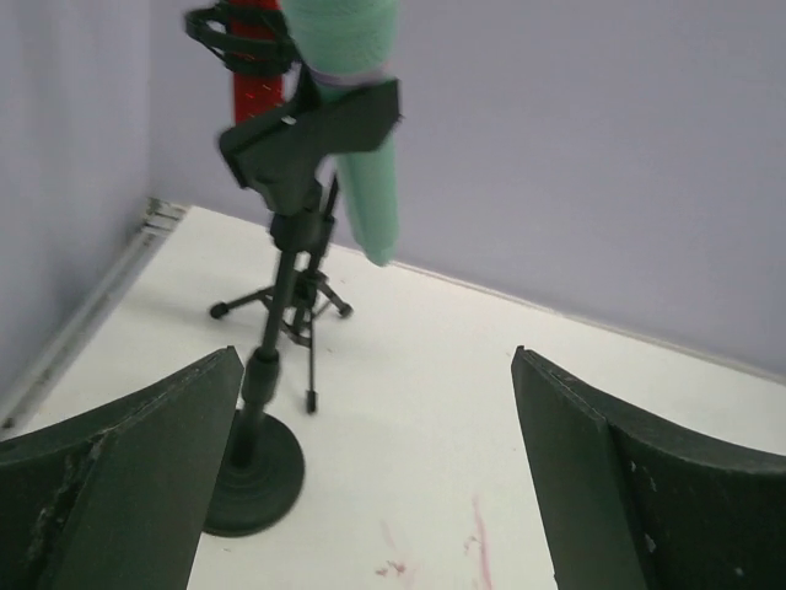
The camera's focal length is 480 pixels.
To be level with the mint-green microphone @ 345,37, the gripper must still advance 0.117 meters.
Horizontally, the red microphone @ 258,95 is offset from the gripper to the left.
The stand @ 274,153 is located 0.112 meters from the end effector's fingertips.
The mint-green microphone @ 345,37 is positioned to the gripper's left.
